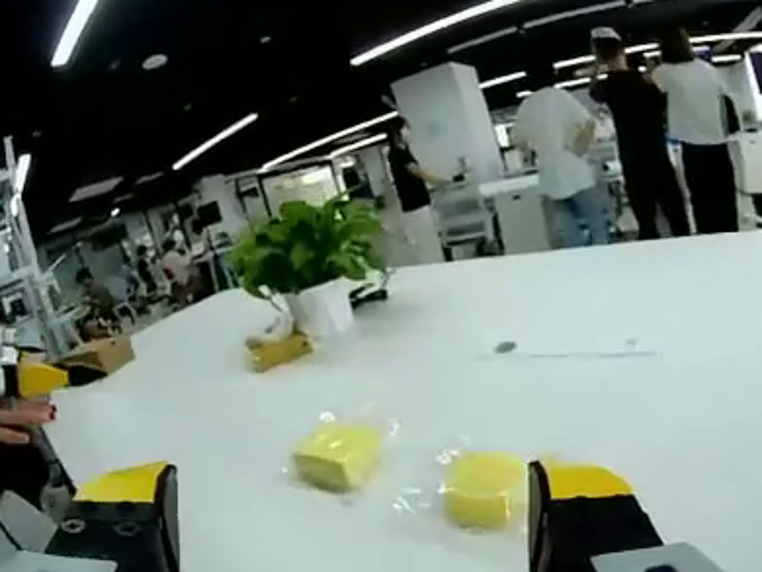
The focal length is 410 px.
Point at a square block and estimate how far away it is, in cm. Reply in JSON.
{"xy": [340, 453], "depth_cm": 43.9}
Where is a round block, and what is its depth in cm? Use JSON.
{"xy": [483, 489], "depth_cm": 32.3}
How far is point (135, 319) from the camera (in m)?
5.047
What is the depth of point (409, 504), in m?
0.381
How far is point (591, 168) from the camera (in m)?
2.290
